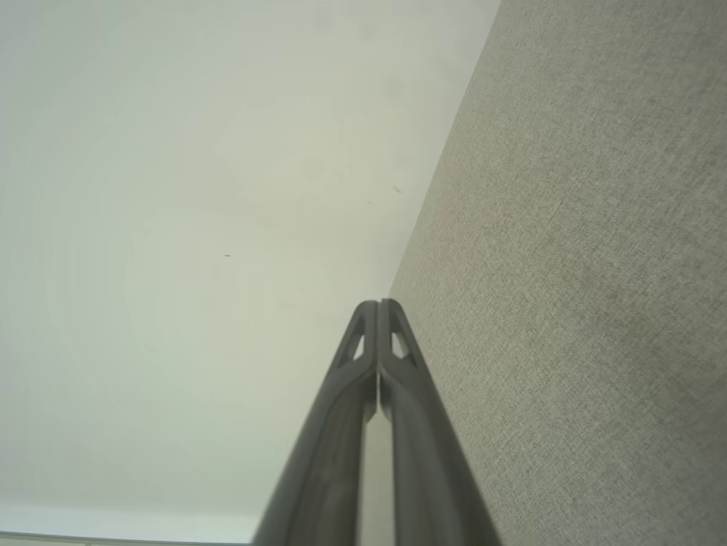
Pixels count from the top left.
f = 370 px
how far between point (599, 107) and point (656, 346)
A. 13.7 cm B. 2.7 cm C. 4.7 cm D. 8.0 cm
A
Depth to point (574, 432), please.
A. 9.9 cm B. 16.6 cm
B
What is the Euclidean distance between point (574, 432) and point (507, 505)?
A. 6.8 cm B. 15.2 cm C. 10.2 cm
A
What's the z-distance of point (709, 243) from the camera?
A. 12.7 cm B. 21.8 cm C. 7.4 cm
A
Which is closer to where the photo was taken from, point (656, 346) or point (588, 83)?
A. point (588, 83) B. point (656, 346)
B
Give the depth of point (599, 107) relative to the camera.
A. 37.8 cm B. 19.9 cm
B
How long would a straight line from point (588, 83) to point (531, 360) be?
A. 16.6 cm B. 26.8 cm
A
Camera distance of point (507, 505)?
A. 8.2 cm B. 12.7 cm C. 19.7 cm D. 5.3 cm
C
